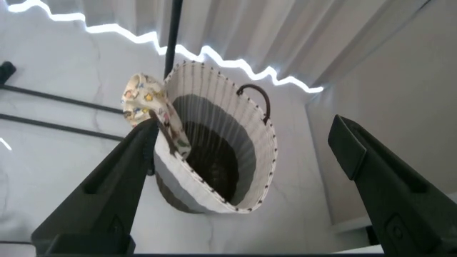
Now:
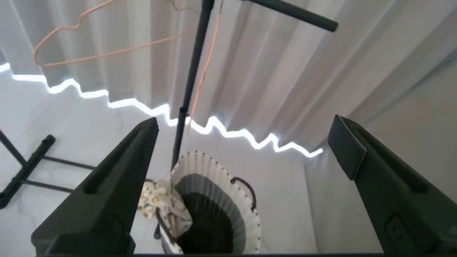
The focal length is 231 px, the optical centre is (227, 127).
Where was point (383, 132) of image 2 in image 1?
[399, 51]
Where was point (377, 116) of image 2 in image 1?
[392, 35]
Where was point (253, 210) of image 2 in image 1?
[266, 122]
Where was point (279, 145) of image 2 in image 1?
[278, 78]
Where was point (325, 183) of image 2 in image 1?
[330, 119]
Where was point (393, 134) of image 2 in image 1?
[411, 50]
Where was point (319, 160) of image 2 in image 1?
[322, 98]
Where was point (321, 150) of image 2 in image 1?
[322, 88]
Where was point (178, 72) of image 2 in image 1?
out of view
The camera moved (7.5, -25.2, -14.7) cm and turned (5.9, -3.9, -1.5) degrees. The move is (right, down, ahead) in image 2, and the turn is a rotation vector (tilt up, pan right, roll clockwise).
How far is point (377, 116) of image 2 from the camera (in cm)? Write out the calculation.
Match in image 1: (392, 35)
Lens distortion: small
Corrected for the turn = (392, 35) rotated by (-5.9, 3.9, 1.5) degrees = (413, 62)
Parallax in y = 62 - 116 = -54 px
Pixels from centre = 62 - 127 = -65 px
Depth = (focal length · move down - pixels from centre · move ahead) / parallax = (231 · (-25.2) - (-65) · (-14.7)) / (-54) = (-5821.2 - 955.5) / (-54) = -6776.7 / (-54) = 125.5 cm
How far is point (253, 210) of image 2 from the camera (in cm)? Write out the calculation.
Match in image 1: (266, 122)
Lens distortion: small
Corrected for the turn = (266, 122) rotated by (-5.9, 3.9, 1.5) degrees = (282, 147)
Parallax in y = 147 - 210 = -63 px
Pixels from centre = 147 - 127 = 20 px
Depth = (focal length · move down - pixels from centre · move ahead) / parallax = (231 · (-25.2) - 20 · (-14.7)) / (-63) = (-5821.2 - (-294)) / (-63) = -5527.2 / (-63) = 87.7 cm
